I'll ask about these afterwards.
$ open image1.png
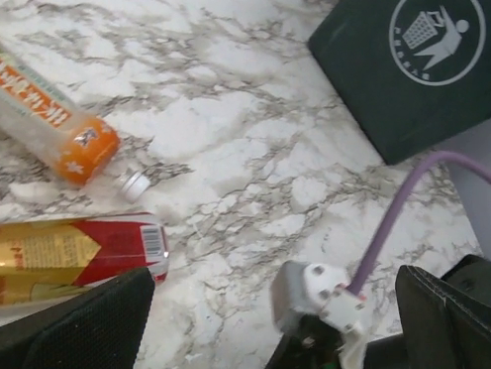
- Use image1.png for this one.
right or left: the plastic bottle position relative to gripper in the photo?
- Left.
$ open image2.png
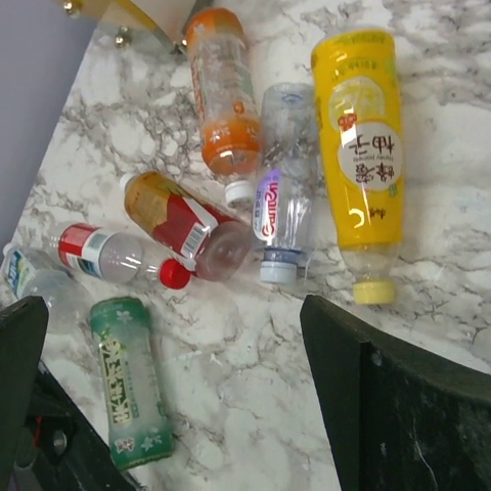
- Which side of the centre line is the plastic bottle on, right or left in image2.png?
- Left.
